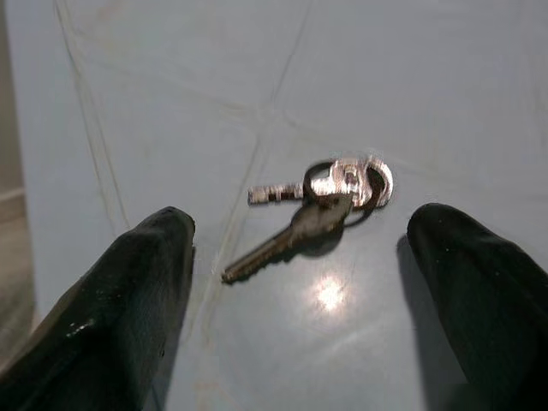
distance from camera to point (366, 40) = 17.2 cm.
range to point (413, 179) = 12.6 cm.
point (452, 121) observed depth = 14.2 cm.
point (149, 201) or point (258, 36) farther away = Point (258, 36).
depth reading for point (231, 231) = 11.7 cm.
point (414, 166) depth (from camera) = 13.0 cm.
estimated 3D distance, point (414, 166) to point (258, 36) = 10.4 cm.
